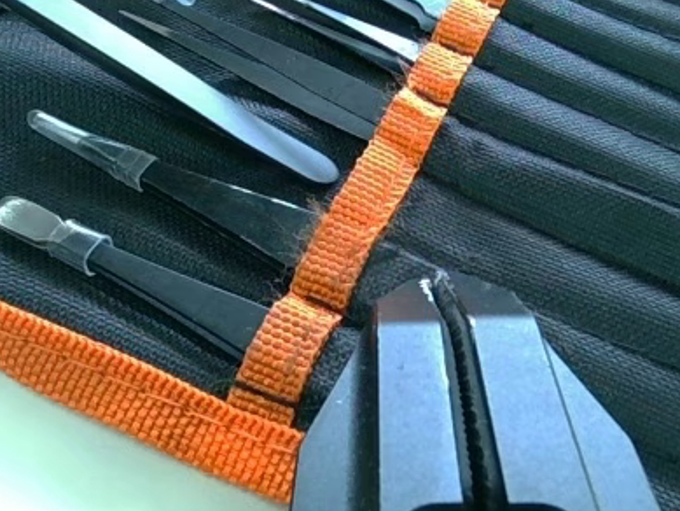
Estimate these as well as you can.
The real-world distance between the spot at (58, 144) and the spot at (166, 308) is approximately 3.7 cm.
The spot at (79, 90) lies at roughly 12.2 cm from the camera.
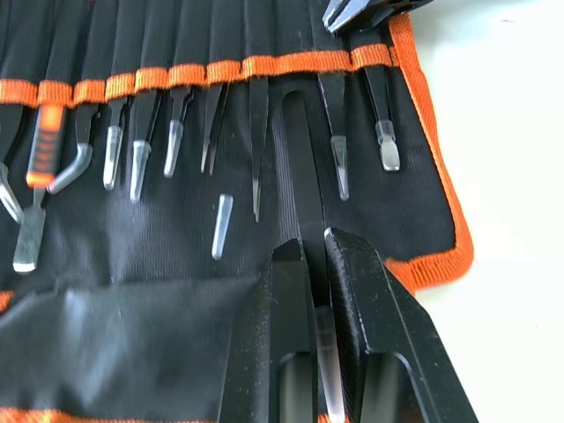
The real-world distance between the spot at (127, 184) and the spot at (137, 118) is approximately 2.8 cm.
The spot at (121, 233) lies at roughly 12.6 cm from the camera.
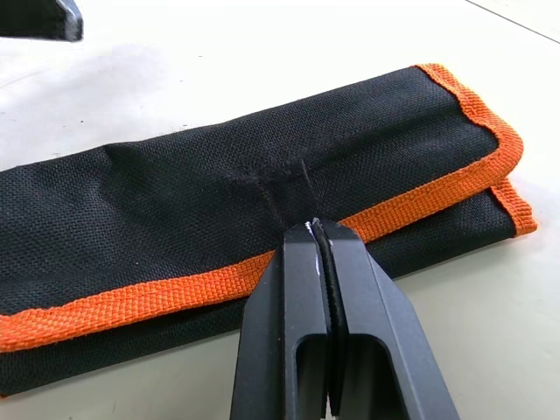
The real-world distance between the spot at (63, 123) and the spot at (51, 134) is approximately 0.8 cm.
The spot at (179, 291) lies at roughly 9.2 cm from the camera.
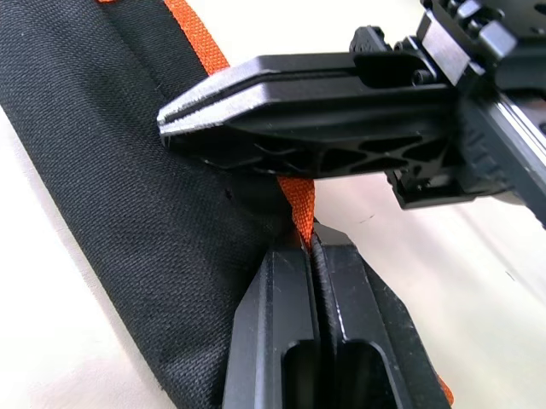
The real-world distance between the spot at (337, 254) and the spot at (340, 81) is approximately 3.9 cm.
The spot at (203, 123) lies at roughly 8.0 cm from the camera.
